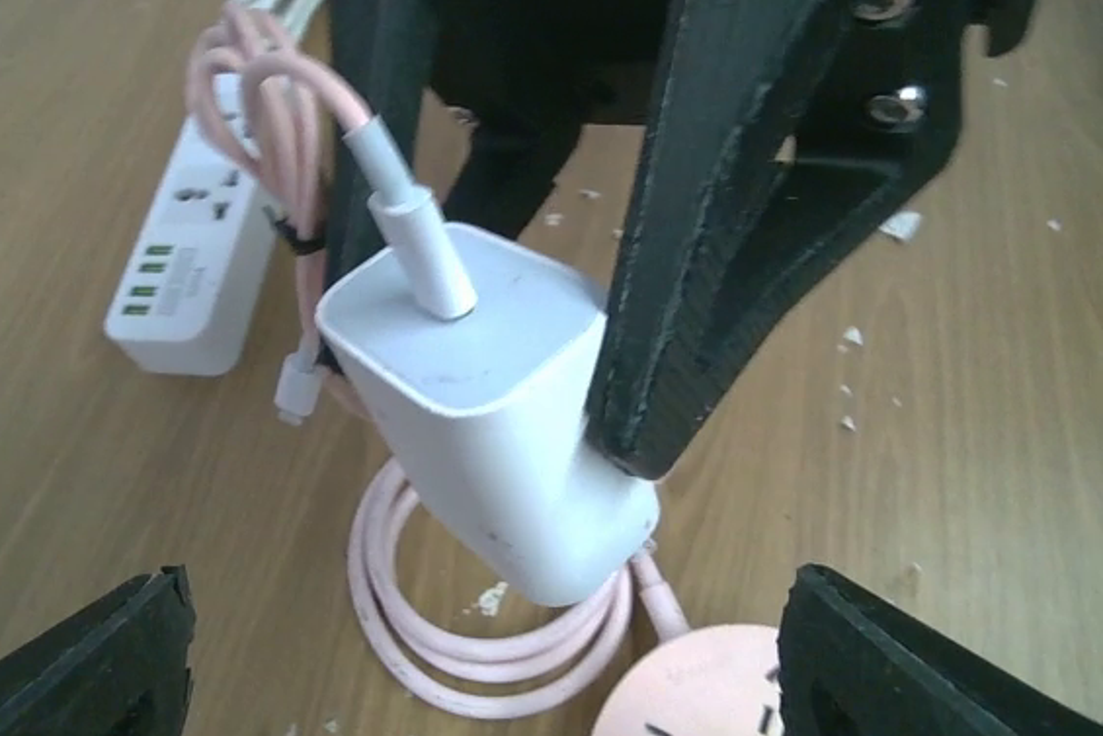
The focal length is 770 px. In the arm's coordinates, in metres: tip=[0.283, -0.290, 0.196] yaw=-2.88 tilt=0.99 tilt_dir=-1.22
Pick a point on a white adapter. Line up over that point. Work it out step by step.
White adapter: pixel (475, 399)
Spot straight below the gripper: (563, 730)
Gap right in the picture ~ 0.002 m
Gap up in the picture ~ 0.019 m
Picture right, in the arm's axes = (cos(yaw), sin(yaw)) = (cos(-2.88), sin(-2.88)) = (-0.966, -0.259)
Picture up, in the arm's axes = (-sin(yaw), cos(yaw)) = (0.259, -0.966)
Move = gap right * picture right + gap up * picture up = 0.002 * (-0.966, -0.259) + 0.019 * (0.259, -0.966) = (0.003, -0.019) m
Target = tip + move = (0.283, -0.290) + (0.003, -0.019) = (0.286, -0.309) m
Length of the move = sqrt(0.003**2 + (-0.019)**2) = 0.019 m
Lined up before moving (within 0.02 m)? 0.019 < 0.02, so yes
